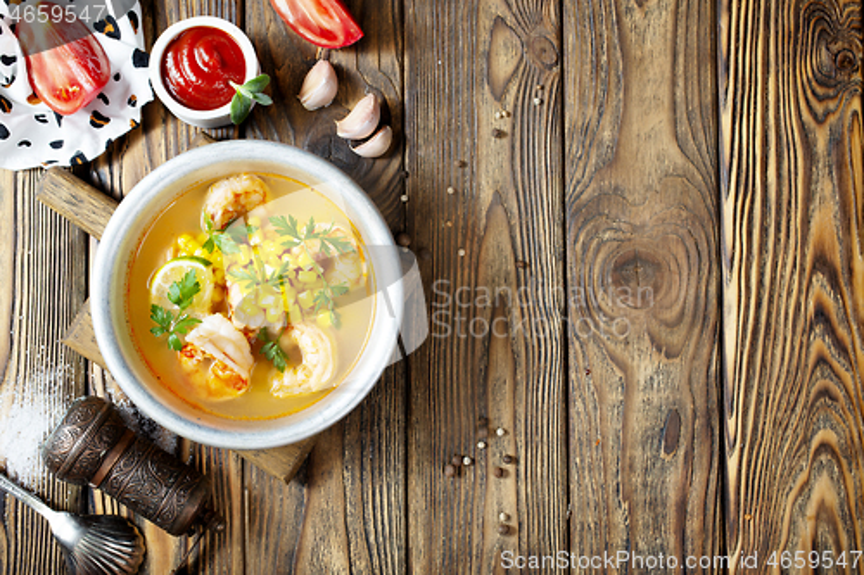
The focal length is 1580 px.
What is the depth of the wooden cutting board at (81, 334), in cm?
101.1
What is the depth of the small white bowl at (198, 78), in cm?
99.9
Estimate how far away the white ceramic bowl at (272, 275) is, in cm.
96.1
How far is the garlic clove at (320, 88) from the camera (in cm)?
101.9
